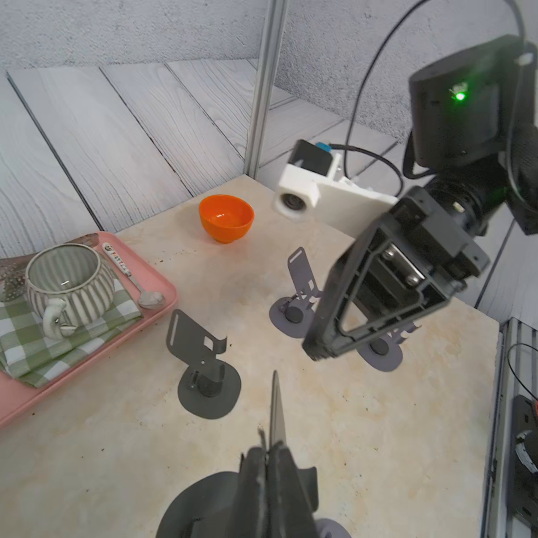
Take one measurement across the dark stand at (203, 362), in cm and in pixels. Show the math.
Real span ~ 12.5 cm
Endpoints: (194, 321), (216, 418)
Span in the image = sqrt((216 - 194)**2 + (418 - 321)**2) = 99 px
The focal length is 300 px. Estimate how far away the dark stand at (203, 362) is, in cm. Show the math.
Distance from the camera = focal length * real span / span in the image = 300 * 12.5 / 99 = 37.9 cm
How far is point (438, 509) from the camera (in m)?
0.371
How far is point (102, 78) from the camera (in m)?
0.454
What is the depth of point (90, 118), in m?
0.468
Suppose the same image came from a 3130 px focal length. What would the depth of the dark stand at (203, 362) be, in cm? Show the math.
Distance from the camera = focal length * real span / span in the image = 3130 * 12.5 / 99 = 395.2 cm
